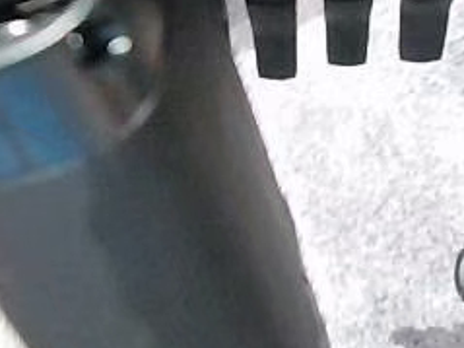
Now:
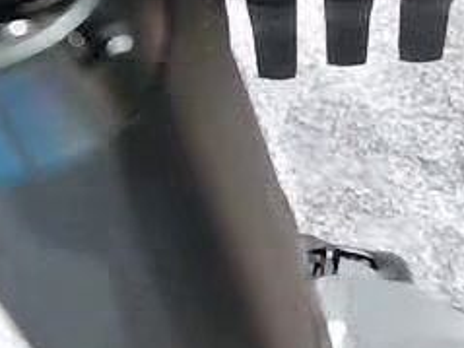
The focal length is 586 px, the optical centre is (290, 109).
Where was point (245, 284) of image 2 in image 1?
on the gripper
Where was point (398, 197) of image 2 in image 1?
out of view
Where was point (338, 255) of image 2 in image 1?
out of view
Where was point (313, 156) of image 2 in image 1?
out of view
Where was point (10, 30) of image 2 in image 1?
on the gripper
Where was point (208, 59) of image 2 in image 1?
on the gripper
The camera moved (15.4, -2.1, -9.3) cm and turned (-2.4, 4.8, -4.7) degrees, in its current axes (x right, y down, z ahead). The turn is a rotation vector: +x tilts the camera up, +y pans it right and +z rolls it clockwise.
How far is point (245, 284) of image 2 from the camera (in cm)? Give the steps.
In image 1: it moves with the camera, so can't triangulate
Estimated depth ≈ 7.9 cm
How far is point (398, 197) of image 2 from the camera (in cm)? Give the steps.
In image 1: out of view, so can't triangulate
Estimated depth ≈ 57.5 cm
